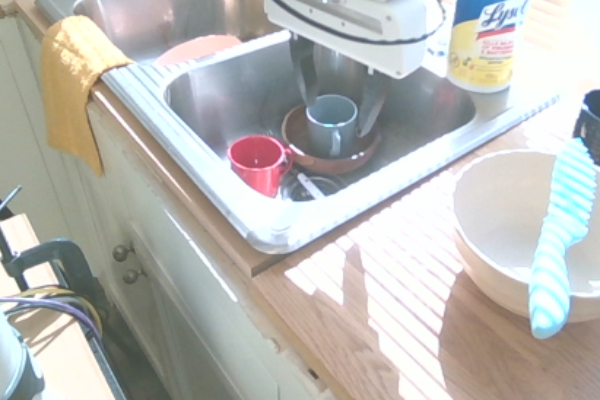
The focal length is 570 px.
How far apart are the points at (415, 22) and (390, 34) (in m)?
0.026
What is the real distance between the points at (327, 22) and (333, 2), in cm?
2.3
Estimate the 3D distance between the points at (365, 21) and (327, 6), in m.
0.048
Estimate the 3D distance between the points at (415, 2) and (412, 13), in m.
0.011
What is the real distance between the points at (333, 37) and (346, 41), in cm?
1.8
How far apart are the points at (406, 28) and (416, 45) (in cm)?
2.6
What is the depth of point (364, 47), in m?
0.559
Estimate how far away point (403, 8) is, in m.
0.500
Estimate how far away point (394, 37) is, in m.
0.526
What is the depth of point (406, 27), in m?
0.507
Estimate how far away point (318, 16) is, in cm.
58.5
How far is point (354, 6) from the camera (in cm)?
54.8
